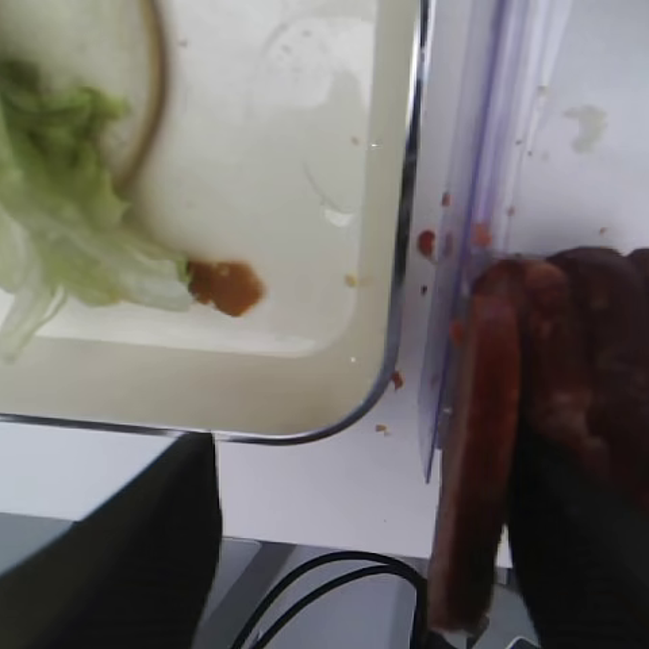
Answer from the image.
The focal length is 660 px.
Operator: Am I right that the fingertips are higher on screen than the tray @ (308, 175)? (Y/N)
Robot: N
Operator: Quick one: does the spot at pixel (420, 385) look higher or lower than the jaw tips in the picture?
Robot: higher
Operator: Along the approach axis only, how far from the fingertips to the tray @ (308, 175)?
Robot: 5.7 cm
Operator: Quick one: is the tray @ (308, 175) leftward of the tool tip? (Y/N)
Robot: Y
